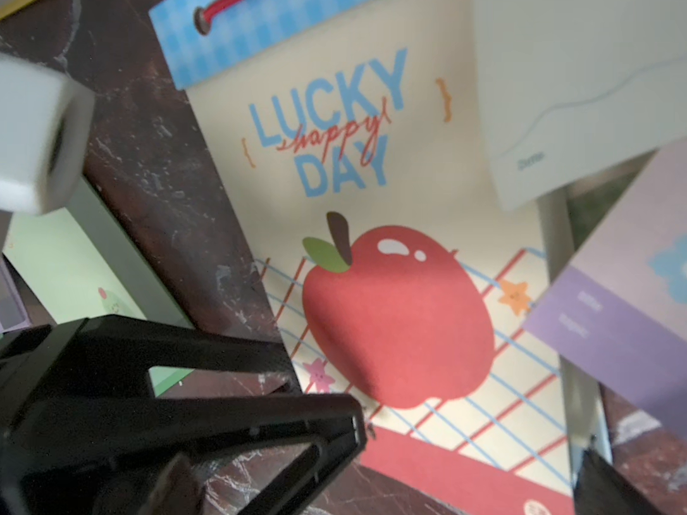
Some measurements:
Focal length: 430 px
### real length of the thin apple-printed cover page near (402, 274), in m? Number only.
0.140

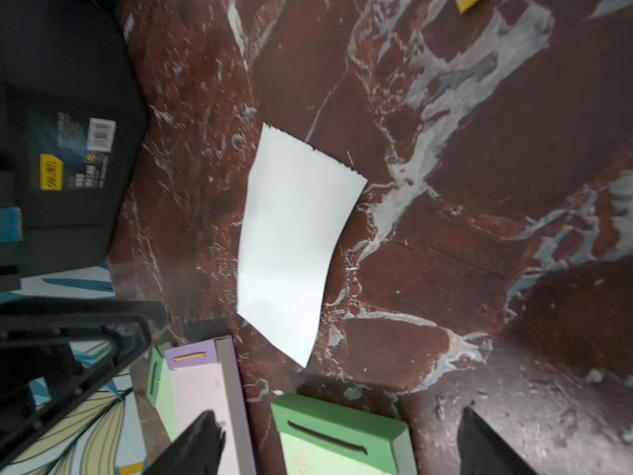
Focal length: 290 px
### real length of the small torn white scrap near (303, 189), in m? Number only.
0.125

